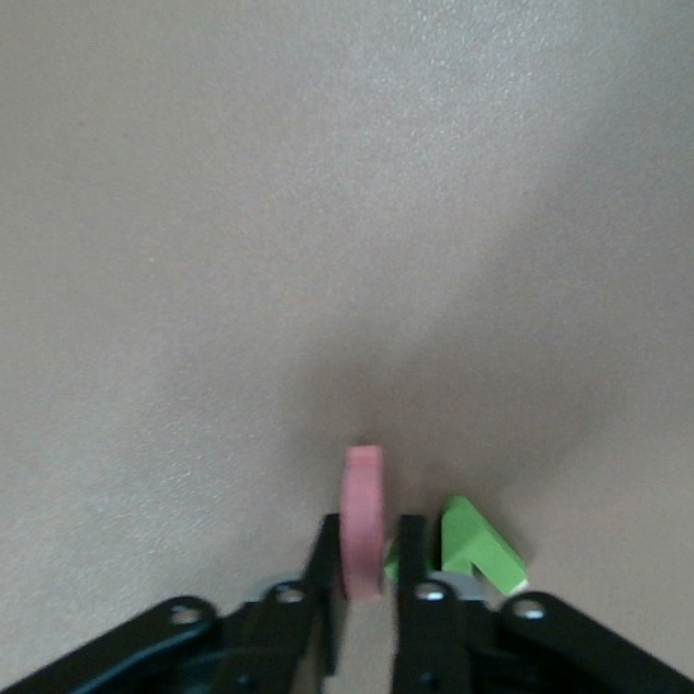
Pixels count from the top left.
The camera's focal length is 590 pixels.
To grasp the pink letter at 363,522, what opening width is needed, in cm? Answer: 1.1 centimeters.
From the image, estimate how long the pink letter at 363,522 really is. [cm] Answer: 3.9 centimeters.
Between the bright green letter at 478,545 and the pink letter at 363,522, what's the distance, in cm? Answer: 3.5 centimeters.
